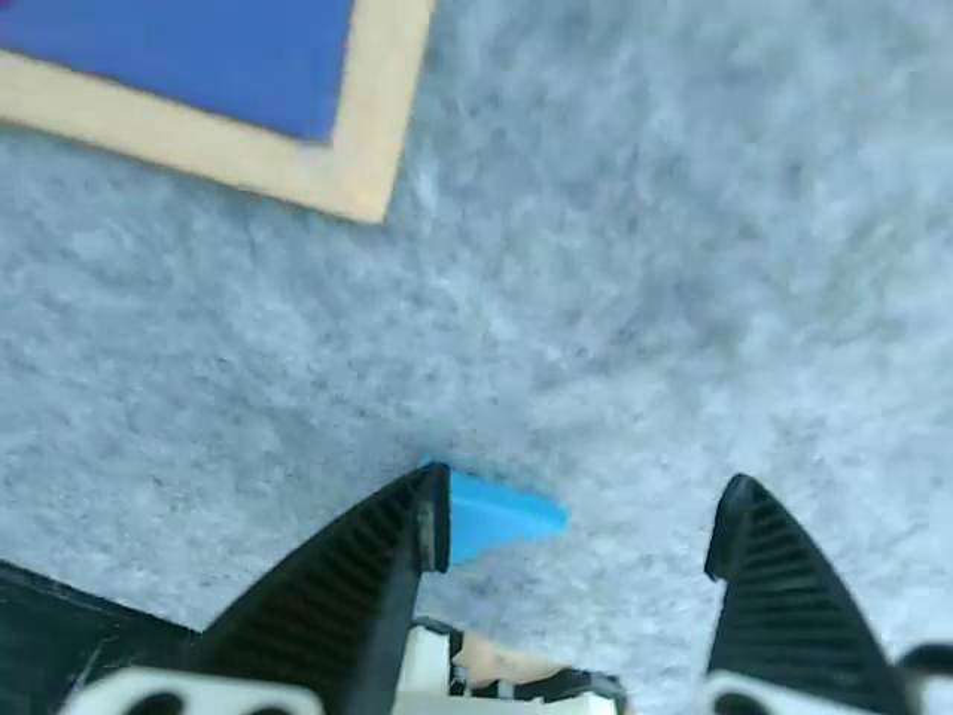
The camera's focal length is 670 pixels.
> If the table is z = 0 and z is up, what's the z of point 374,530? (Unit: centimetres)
3.2 centimeters
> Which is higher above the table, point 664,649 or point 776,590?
point 776,590
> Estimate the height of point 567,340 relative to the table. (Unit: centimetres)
0.0 centimeters
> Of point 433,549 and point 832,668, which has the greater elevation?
point 832,668
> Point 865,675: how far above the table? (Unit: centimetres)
5.8 centimeters
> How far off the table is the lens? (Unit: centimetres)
10.3 centimeters
